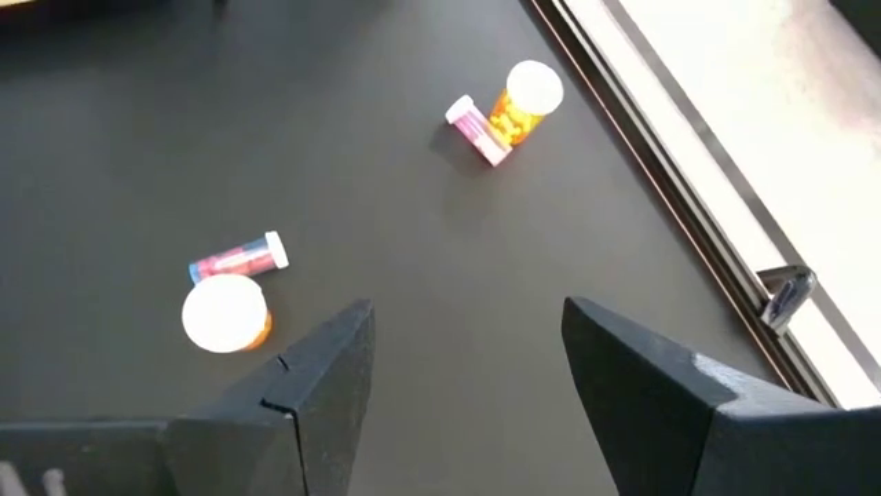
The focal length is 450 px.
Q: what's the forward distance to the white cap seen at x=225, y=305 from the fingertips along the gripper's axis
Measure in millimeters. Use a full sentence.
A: To be level with the white cap seen at x=225, y=305, the gripper must still advance 138 mm.
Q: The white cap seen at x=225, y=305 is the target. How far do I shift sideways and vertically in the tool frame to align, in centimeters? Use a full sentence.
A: To line the gripper up with the white cap seen at x=225, y=305 in its own frame, it should move 13.6 cm left and 6.9 cm down.
